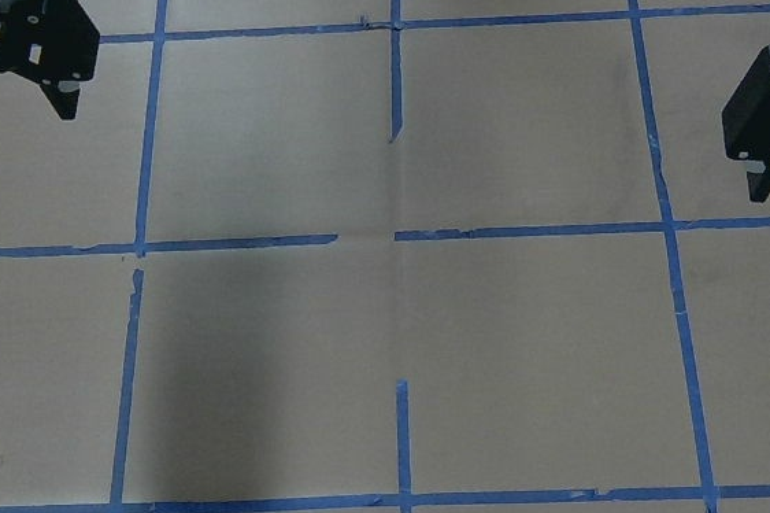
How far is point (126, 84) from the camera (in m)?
0.97
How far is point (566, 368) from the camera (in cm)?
82.6
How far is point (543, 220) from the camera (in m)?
0.88
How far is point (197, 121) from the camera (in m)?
0.95
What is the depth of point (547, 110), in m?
0.93
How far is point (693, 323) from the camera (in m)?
0.83
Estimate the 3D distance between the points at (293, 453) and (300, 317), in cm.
12.3
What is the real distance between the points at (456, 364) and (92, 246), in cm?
35.9
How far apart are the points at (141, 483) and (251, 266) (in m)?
0.21
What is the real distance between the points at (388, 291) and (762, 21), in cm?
46.9
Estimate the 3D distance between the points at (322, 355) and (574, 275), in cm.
23.8
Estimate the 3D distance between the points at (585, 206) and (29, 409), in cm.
52.9
